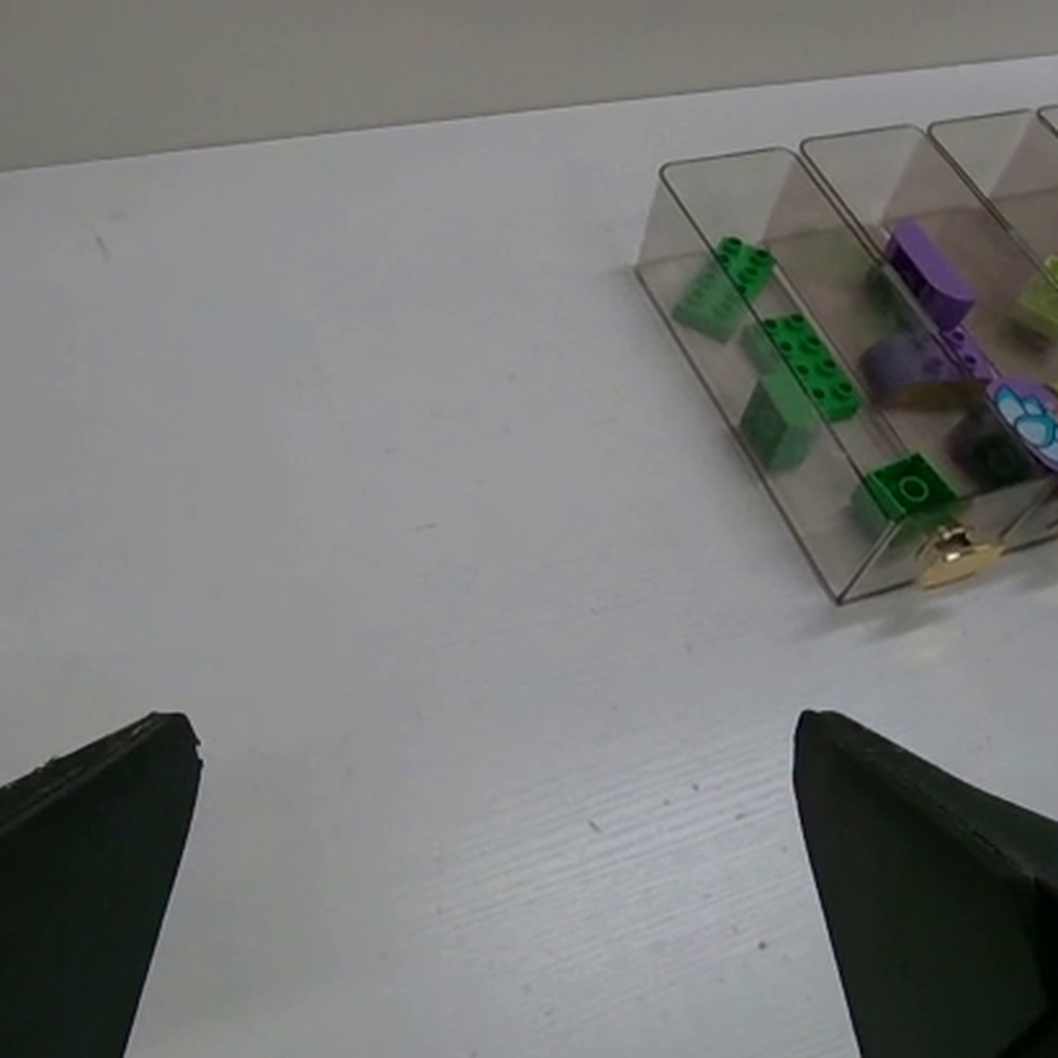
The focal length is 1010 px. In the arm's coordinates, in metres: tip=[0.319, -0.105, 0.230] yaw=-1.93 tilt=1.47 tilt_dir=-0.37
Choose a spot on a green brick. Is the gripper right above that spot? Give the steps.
Green brick: pixel (722, 289)
Going straight down, the gripper lands at: (437, 1033)
Error right in the image ~ 0.111 m
Error up in the image ~ 0.300 m
Image right, in the arm's axes = (cos(yaw), sin(yaw)) = (cos(-1.93), sin(-1.93)) = (-0.352, -0.936)
Image up, in the arm's axes = (-sin(yaw), cos(yaw)) = (0.936, -0.352)
Move = error right * image right + error up * image up = 0.111 * (-0.352, -0.936) + 0.300 * (0.936, -0.352) = (0.242, -0.209) m
Goal = tip + move = (0.319, -0.105) + (0.242, -0.209) = (0.561, -0.314) m
Length of the move = sqrt(0.242**2 + (-0.209)**2) = 0.320 m
Lined up (within 0.02 m)? 0.320 >= 0.02, so no
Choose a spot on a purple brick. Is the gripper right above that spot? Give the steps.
Purple brick: pixel (917, 261)
Going straight down, the gripper lands at: (437, 1033)
Error right in the image ~ 0.217 m
Error up in the image ~ 0.349 m
Image right, in the arm's axes = (cos(yaw), sin(yaw)) = (cos(-1.93), sin(-1.93)) = (-0.352, -0.936)
Image up, in the arm's axes = (-sin(yaw), cos(yaw)) = (0.936, -0.352)
Move = error right * image right + error up * image up = 0.217 * (-0.352, -0.936) + 0.349 * (0.936, -0.352) = (0.250, -0.326) m
Goal = tip + move = (0.319, -0.105) + (0.250, -0.326) = (0.569, -0.431) m
Length of the move = sqrt(0.250**2 + (-0.326)**2) = 0.411 m
Lined up (within 0.02 m)? 0.411 >= 0.02, so no
